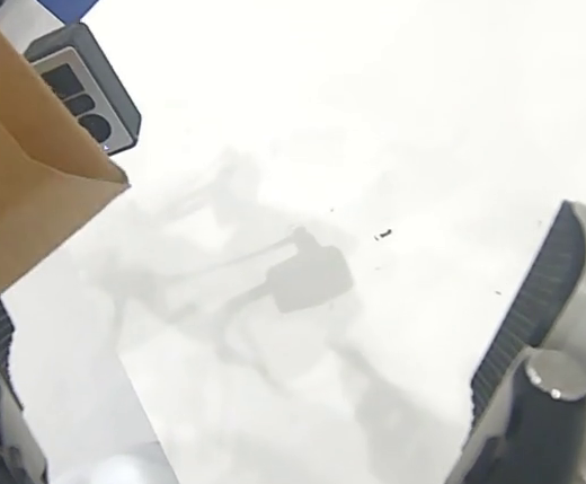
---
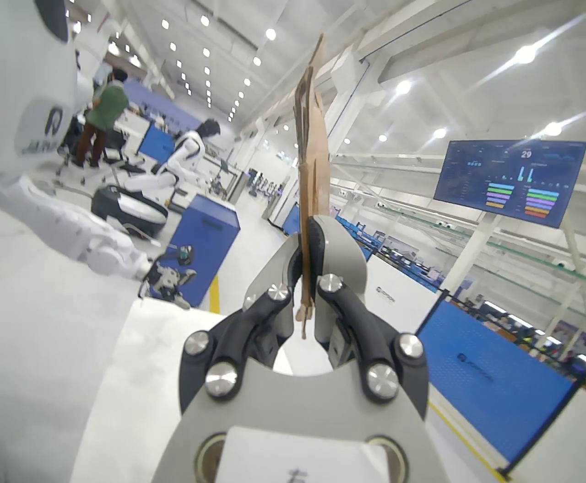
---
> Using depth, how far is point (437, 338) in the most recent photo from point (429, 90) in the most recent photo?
~420.6 centimeters
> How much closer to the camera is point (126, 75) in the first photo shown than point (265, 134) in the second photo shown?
672.8 centimeters
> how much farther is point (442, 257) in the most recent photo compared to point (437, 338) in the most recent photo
~155.3 centimeters
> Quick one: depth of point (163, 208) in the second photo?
~266.3 centimeters
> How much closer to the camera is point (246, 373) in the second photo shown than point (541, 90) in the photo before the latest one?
29.3 centimeters
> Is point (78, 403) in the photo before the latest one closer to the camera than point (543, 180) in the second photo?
yes
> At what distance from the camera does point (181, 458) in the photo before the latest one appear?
~36.3 centimeters
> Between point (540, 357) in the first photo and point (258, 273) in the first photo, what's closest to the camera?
point (540, 357) in the first photo
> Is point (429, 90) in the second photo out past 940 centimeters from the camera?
no
